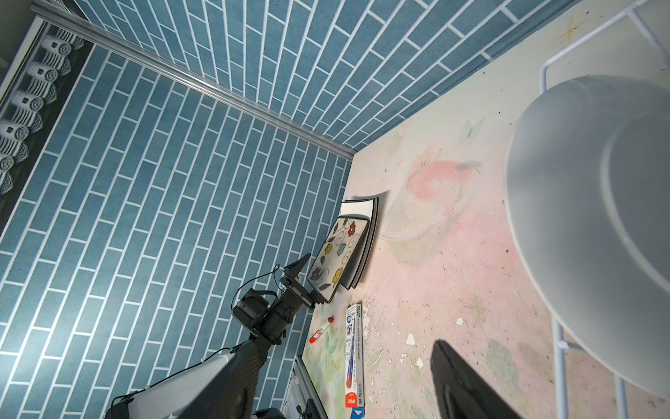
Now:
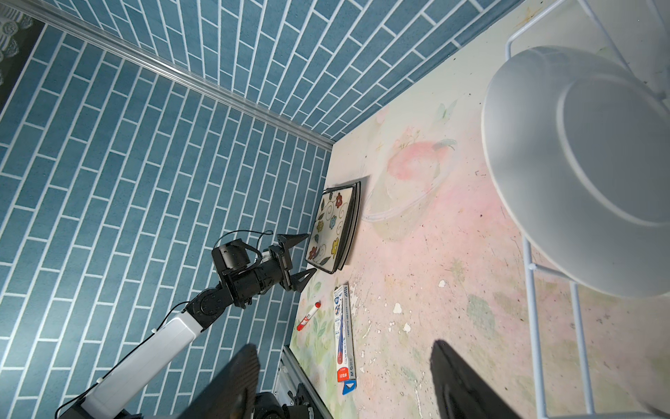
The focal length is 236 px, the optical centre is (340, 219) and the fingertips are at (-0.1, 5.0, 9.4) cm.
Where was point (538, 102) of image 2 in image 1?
[577, 147]
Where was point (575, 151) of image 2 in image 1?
[618, 204]
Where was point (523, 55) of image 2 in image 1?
[561, 86]
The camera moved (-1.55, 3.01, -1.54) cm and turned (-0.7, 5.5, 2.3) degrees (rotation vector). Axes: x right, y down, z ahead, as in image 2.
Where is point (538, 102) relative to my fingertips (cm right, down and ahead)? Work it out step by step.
Match in image 1: (577, 147)
Lens distortion: small, but non-square pixels can throw off triangulation
Depth ≈ 15.6 cm
Right of the camera ≈ 13.1 cm
Down from the camera ≈ -7.2 cm
From the fingertips = (right, down, depth) - fingertips = (13.1, -7.2, 15.6) - (-0.1, 5.0, 9.4) = (13.2, -12.2, 6.2) cm
Between the fingers? no
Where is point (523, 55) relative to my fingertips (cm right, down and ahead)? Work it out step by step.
Match in image 1: (561, 86)
Lens distortion: small, but non-square pixels can throw off triangulation
Depth ≈ 17.6 cm
Right of the camera ≈ 13.6 cm
Down from the camera ≈ -11.5 cm
From the fingertips = (right, down, depth) - fingertips = (13.6, -11.5, 17.6) - (-0.1, 5.0, 9.4) = (13.7, -16.5, 8.2) cm
Between the fingers? no
